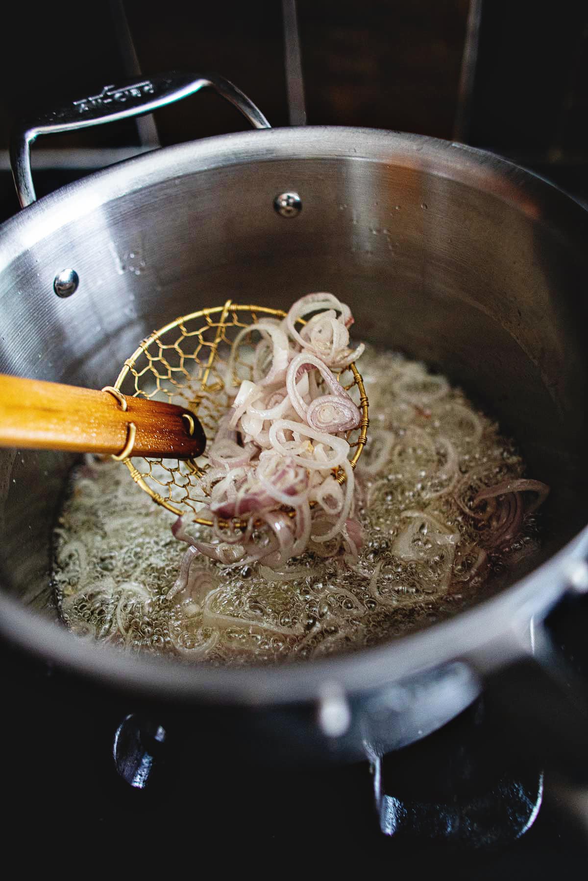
Work out how far the pot handle at 114,111 is from the camera's viewpoint. (in centimeters)
about 38.7 cm
Would the spot at pixel 396,256 be farther from the viewpoint than the metal rivet on pot at 333,711? Yes or no?
yes
Please give distance of the metal rivet on pot at 333,711 from the pot handle at 114,111. (in centimeters)
about 28.1 cm
At what distance from the camera does the spot at pixel 383,226 appear? (in centimeters)
about 42.6 cm
